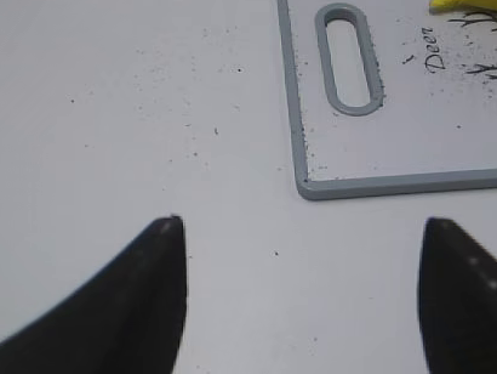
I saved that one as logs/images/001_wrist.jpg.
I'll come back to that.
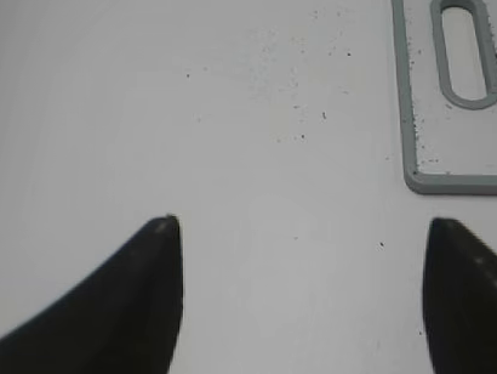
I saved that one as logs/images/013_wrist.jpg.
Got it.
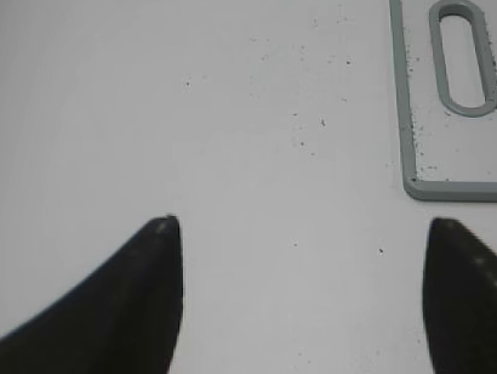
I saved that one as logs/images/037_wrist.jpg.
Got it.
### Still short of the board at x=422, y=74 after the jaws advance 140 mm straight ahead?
yep

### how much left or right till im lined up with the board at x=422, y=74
88 mm to the right, more or less.

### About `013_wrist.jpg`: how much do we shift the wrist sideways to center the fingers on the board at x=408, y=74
77 mm to the right, roughly.

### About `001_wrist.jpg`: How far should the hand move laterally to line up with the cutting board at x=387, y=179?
I'd say 56 mm to the right.

